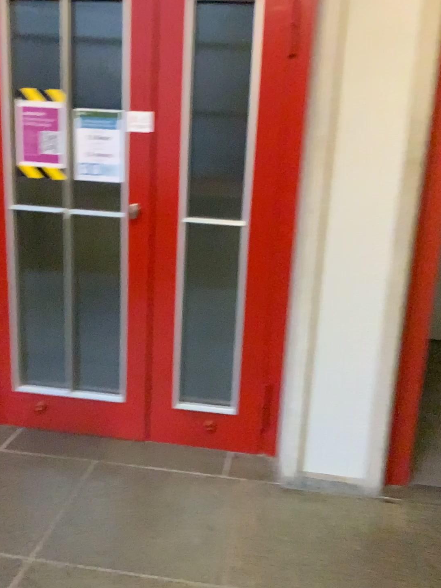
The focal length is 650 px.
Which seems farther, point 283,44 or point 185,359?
point 185,359

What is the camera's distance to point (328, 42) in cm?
231

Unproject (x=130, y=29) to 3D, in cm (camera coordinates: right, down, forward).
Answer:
(-36, -107, 264)

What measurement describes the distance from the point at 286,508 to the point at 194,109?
1669mm

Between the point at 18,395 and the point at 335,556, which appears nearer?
the point at 335,556

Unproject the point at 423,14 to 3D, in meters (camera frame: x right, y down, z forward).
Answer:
(0.69, -0.95, 2.24)

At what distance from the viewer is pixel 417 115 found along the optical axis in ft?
7.63

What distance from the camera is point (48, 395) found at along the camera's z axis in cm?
310

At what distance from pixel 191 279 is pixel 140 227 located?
320mm

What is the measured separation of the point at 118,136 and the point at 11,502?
1.55 m

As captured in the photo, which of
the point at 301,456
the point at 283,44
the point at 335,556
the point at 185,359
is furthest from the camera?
the point at 185,359

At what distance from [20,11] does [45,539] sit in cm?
209

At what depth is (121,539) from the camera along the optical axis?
2.33 metres

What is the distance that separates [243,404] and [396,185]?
3.90 feet

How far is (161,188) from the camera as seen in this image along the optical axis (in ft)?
9.12

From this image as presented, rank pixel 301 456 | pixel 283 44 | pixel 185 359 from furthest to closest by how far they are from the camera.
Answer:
1. pixel 185 359
2. pixel 301 456
3. pixel 283 44

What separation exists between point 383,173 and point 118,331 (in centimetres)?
134

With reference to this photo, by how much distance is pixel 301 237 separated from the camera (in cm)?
252

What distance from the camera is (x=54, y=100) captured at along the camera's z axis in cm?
279

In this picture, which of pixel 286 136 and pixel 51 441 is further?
pixel 51 441

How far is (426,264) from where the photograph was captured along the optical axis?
98.8 inches

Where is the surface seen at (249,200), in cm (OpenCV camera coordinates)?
(12, -39, 274)

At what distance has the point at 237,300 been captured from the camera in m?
2.86
